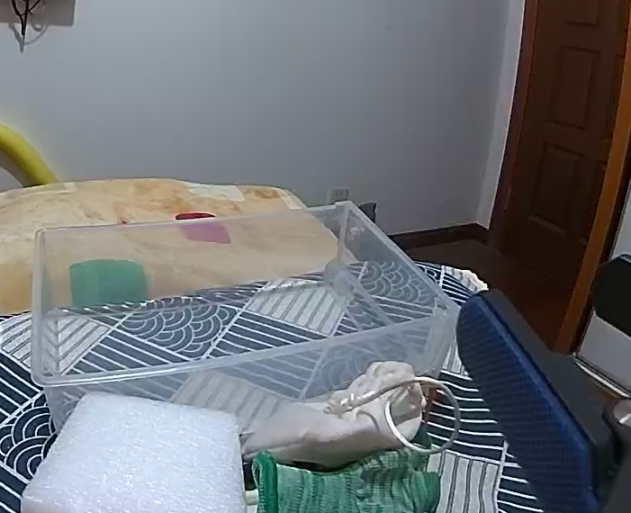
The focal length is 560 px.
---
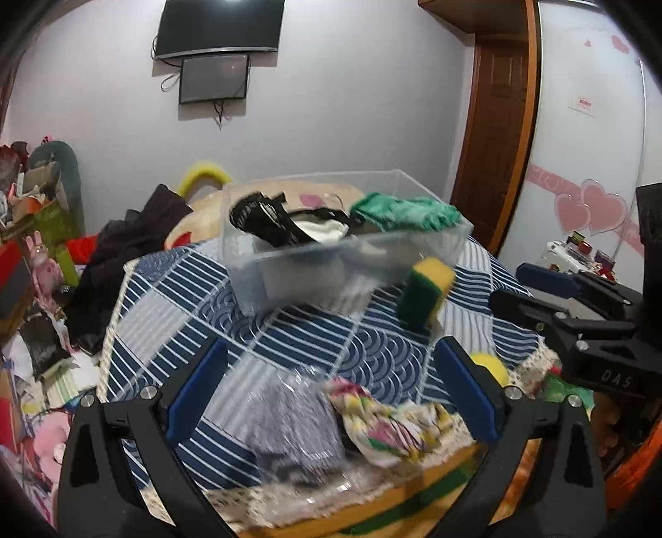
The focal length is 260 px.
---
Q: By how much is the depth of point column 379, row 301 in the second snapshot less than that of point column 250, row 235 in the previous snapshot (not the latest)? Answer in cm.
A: 19 centimetres
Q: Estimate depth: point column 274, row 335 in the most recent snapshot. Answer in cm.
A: 22 centimetres
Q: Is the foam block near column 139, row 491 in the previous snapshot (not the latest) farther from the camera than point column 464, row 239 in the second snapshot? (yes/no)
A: no
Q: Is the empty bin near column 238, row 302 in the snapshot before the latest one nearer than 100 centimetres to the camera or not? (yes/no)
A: yes
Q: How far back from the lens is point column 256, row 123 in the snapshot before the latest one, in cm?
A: 184 centimetres
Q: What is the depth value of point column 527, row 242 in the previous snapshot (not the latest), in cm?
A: 239 centimetres
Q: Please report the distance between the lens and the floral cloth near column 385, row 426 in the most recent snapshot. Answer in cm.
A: 12 centimetres
